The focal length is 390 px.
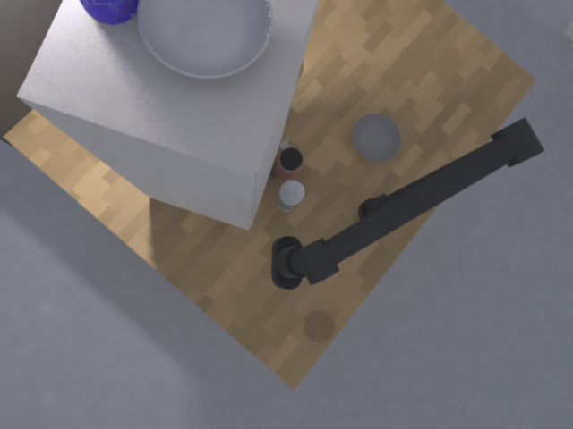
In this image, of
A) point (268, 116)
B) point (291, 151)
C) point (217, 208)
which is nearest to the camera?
point (268, 116)

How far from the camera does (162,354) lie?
5.655 ft

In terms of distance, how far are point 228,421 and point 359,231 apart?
1.43m

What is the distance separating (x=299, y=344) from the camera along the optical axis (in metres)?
1.08

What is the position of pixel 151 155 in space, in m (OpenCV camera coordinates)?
(-0.190, -0.083, 0.547)

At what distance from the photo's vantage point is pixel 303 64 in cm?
120.7

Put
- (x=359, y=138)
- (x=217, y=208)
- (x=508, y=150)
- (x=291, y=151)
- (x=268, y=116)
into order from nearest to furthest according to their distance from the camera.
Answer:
(x=268, y=116) → (x=508, y=150) → (x=217, y=208) → (x=291, y=151) → (x=359, y=138)

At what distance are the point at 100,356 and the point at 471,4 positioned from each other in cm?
259.9

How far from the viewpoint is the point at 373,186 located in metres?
1.18

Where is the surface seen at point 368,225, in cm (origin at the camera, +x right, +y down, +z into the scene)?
(13.9, 1.9, 66.0)

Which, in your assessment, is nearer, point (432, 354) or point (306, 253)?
point (306, 253)

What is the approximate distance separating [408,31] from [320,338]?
3.300 feet

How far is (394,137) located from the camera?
1.19 m

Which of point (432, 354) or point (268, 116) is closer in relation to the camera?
point (268, 116)

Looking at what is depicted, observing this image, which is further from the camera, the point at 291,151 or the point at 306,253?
the point at 291,151

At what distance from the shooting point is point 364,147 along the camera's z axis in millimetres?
1185

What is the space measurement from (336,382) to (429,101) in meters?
1.28

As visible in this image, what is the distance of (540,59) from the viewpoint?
2145 millimetres

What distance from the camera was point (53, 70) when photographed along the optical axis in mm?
472

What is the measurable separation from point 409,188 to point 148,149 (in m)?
0.62

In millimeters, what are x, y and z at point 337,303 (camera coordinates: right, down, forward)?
(148, 256, 1113)

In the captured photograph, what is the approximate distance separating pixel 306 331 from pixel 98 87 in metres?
0.83

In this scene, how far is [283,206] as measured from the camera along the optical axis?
1.07 meters
